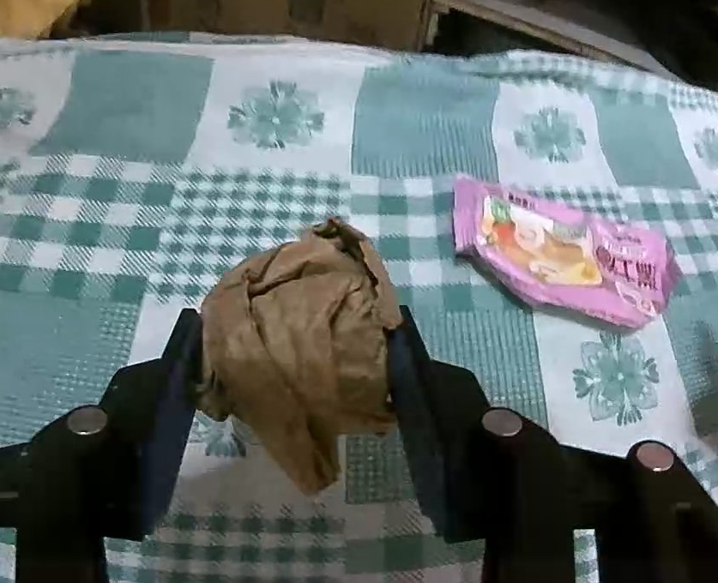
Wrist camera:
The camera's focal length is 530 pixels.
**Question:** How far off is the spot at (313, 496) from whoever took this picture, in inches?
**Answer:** 6.6 in.

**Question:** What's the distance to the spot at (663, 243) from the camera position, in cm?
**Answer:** 23.2 cm.

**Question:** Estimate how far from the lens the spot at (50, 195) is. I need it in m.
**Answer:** 0.207 m.

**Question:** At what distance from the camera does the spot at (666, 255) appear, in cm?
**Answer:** 23.0 cm.

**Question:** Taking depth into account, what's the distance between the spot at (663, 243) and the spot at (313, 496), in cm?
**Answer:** 19.7 cm.

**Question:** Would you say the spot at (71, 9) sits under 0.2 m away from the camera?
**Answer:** No.

